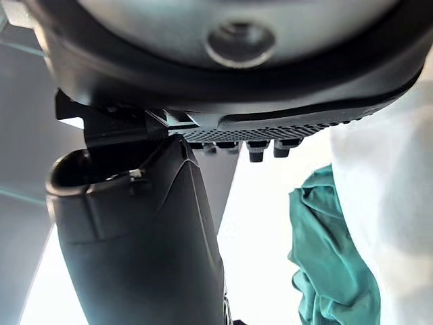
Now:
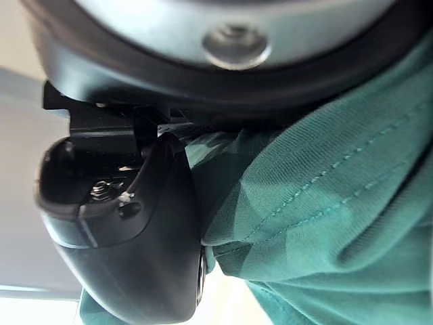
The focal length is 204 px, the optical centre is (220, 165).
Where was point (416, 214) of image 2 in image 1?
out of view
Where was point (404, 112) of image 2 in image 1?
out of view
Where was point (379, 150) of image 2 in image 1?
out of view
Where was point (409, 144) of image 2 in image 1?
out of view
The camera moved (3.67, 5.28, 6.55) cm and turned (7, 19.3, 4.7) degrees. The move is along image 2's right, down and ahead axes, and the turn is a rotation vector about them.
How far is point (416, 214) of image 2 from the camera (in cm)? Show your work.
In image 1: out of view, so can't triangulate
Estimated depth ≈ 4.5 cm
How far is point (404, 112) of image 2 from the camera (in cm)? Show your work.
In image 1: out of view, so can't triangulate
Estimated depth ≈ 4.5 cm
